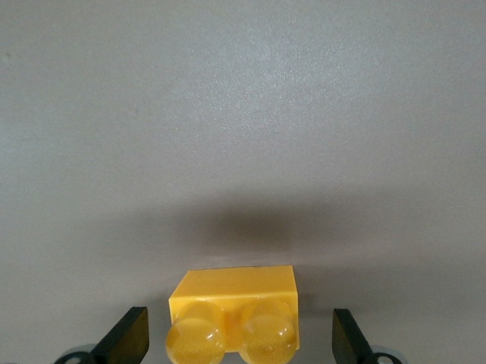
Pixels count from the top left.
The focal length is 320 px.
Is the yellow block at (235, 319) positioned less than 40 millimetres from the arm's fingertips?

Yep.

